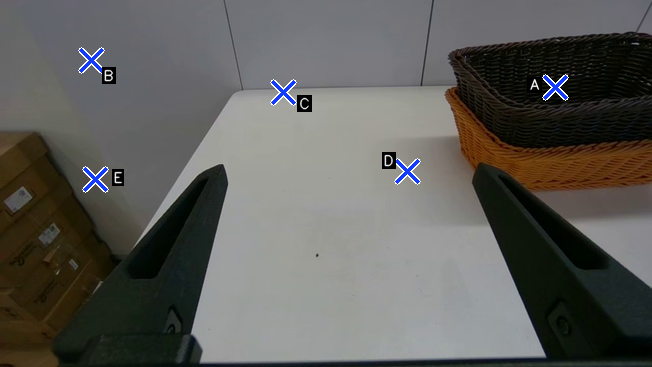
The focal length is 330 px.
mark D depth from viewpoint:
48 cm
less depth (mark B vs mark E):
Mark B
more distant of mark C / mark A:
Mark C
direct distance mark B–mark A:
85 cm
